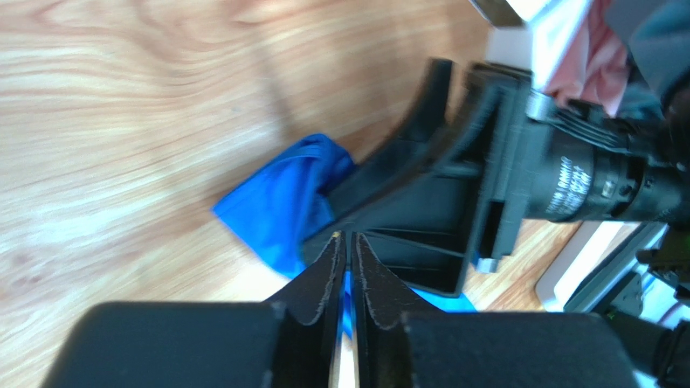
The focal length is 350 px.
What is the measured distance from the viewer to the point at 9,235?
0.516 feet

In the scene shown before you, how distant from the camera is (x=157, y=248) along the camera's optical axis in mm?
188

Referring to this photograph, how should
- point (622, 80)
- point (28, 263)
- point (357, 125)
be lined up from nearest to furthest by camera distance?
point (28, 263) < point (357, 125) < point (622, 80)

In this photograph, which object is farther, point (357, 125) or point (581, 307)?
point (581, 307)

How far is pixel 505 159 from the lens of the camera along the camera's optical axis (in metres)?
0.141

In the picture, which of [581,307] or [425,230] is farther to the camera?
[581,307]

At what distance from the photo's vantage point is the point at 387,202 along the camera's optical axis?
161 millimetres

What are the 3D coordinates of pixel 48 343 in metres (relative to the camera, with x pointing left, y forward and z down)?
(0.147, 0.169, 0.071)

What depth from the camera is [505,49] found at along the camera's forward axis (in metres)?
0.151

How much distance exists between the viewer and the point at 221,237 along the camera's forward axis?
0.204m

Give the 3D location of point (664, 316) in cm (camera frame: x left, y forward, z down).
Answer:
(-47.4, 52.1, 17.9)

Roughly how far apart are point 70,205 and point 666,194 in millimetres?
286

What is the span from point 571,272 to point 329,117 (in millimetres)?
312

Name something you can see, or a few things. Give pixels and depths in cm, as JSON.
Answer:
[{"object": "blue cloth", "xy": [280, 202], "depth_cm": 20.4}]

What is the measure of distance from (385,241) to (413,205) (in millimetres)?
24

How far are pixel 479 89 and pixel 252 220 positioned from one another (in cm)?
13.6

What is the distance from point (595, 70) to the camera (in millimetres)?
324

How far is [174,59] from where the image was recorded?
0.181m
